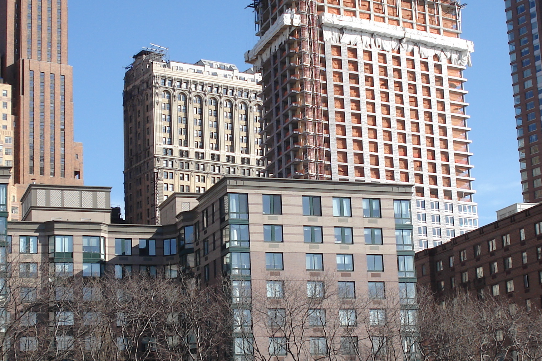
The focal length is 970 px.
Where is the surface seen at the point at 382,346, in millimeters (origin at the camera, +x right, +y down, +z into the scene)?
(8876, 13180, 77002)

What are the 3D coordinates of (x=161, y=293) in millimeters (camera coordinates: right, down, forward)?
(-8742, 9031, 77192)

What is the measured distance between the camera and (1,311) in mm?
75179

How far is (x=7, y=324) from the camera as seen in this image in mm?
70475

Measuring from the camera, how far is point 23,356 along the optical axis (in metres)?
72.5

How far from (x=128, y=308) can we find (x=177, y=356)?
563 cm

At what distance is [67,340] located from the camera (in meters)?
77.1

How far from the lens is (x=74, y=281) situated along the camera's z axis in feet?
255

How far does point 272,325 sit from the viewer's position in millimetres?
78034

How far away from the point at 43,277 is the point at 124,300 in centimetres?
684

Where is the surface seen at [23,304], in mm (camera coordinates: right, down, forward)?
(-18679, 9307, 72798)

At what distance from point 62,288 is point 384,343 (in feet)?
85.6

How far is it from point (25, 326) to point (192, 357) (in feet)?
42.5

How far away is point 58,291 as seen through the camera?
248 ft

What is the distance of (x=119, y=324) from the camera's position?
77.2 metres

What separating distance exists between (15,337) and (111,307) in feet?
25.9

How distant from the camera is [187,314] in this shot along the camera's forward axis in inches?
3014
